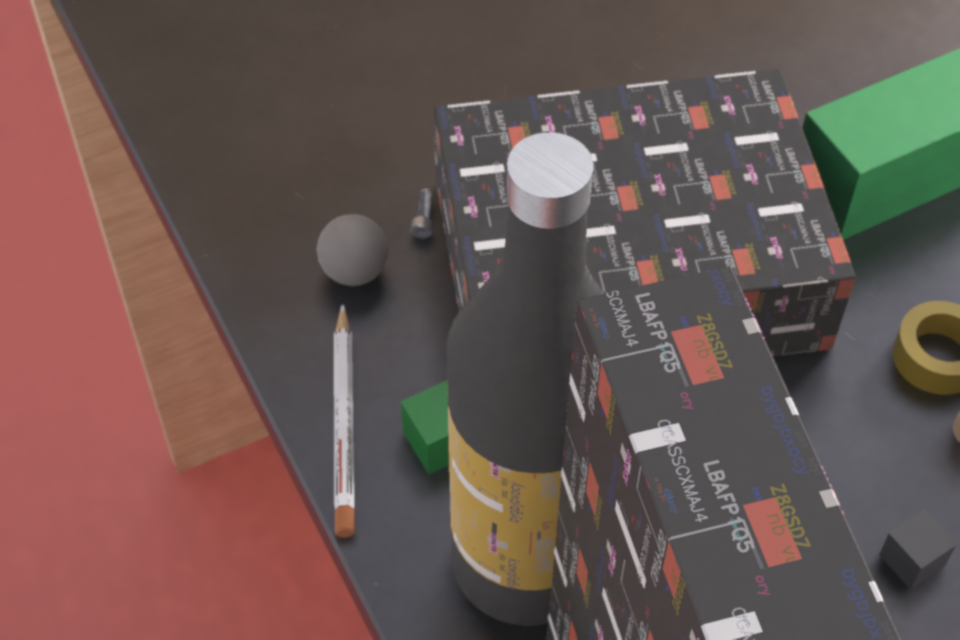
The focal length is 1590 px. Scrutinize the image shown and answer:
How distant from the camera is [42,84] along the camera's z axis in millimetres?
1886

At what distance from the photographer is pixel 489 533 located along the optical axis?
713 mm

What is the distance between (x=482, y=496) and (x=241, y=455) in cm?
93.7

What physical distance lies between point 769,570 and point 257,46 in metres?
0.626

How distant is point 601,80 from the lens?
3.256 ft

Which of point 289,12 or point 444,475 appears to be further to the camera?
point 289,12

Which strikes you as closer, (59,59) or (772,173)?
(772,173)

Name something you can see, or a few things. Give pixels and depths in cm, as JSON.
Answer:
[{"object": "ball", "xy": [352, 249], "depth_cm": 87.0}, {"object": "pencil", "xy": [343, 428], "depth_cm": 83.5}]

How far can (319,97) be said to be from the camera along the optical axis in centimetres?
98.4

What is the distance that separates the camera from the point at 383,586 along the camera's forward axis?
79.2 cm

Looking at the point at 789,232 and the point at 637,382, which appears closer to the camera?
the point at 637,382

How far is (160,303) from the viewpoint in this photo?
1.367 m

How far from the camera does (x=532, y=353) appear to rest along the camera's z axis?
61.0cm

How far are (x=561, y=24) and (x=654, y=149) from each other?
184mm

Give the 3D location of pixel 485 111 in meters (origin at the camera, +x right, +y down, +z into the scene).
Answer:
(0.003, -0.116, 0.887)

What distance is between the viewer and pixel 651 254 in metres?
0.829

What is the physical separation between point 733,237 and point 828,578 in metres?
0.376

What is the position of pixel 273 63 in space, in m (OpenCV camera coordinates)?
(-0.130, -0.162, 1.000)
